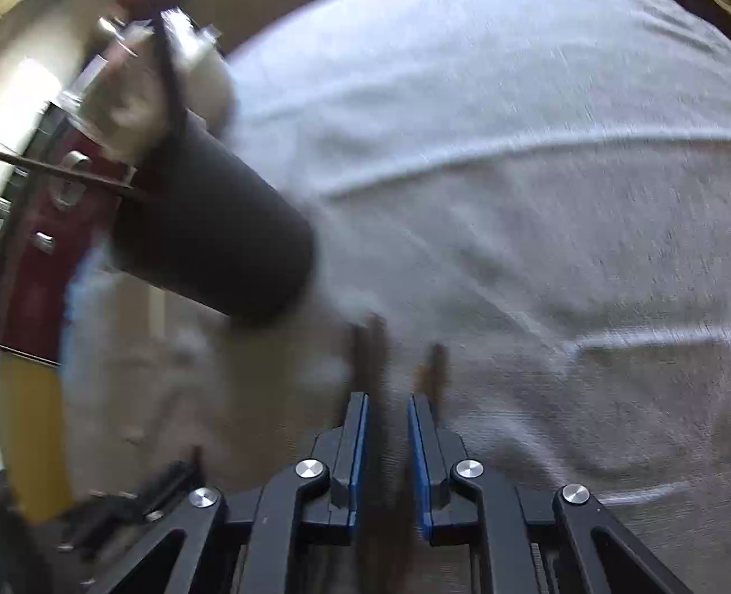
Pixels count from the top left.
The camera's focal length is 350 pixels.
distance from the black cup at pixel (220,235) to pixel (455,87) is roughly 18 cm
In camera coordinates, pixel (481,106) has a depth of 18 cm.
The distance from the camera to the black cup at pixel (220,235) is 13 cm.
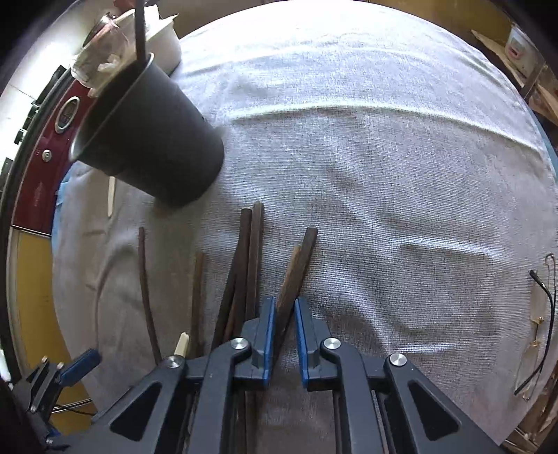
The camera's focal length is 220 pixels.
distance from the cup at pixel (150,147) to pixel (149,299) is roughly 13 cm
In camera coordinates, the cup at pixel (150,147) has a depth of 10 cm.
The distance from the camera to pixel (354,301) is 12 cm.
